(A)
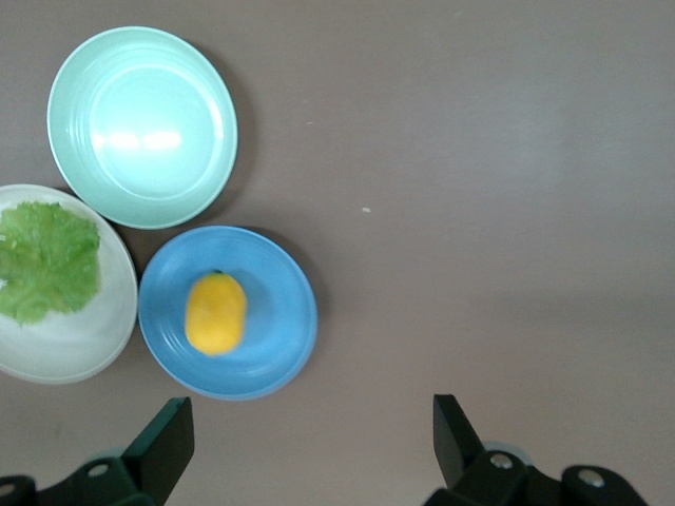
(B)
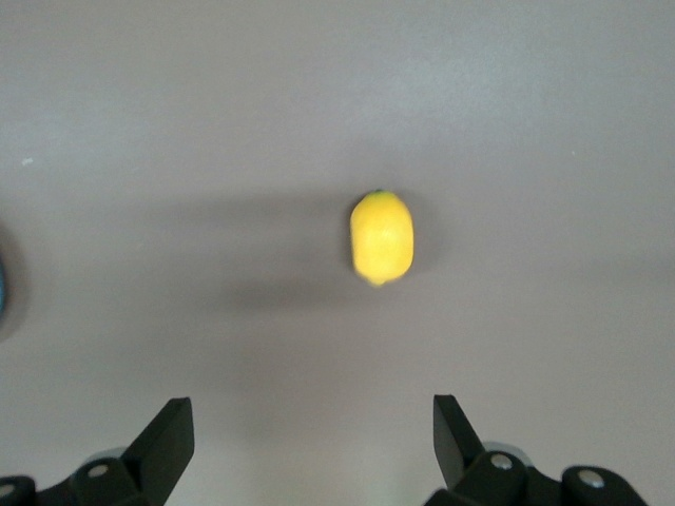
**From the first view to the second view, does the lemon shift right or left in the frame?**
right

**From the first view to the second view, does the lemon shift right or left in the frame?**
right

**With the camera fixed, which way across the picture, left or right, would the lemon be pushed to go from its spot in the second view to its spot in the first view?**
left

